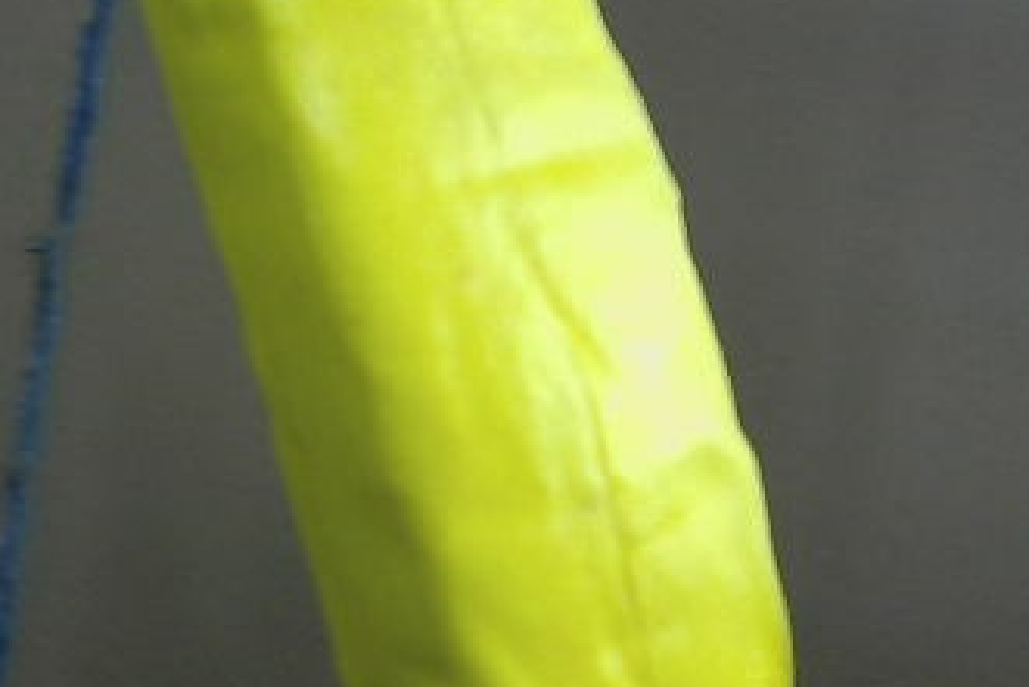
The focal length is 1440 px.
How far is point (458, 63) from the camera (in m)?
0.116
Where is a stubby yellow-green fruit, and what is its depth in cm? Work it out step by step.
Pixel: (523, 480)
Edges: (212, 216), (636, 95)
Size in the image = √((636 - 212)² + (216 - 95)²) = 441 px
Physical size ≈ 3.7 cm
Depth = focal length · physical size / size in the image = 1440 · 3.7 / 441 = 12.1 cm
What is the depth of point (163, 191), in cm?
38.9
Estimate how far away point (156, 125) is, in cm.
39.1
